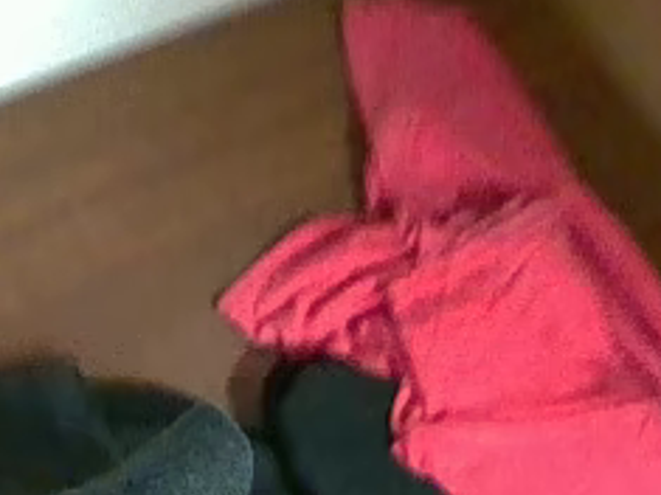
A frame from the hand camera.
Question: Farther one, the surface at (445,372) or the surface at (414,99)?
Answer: The surface at (414,99) is more distant.

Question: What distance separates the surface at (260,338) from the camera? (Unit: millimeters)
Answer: Its depth is about 553mm.

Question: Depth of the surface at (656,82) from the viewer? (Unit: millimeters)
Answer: About 655mm from the camera.

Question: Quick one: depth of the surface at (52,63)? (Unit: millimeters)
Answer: It's roughly 603mm from the lens.

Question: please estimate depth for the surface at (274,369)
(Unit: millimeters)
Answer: About 543mm from the camera.

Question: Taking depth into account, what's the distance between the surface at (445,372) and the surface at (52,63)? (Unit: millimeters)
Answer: ~326mm

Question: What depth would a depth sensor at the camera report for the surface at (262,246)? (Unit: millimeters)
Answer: Roughly 582mm from the viewpoint.

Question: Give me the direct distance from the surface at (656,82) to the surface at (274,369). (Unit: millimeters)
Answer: roughly 322mm

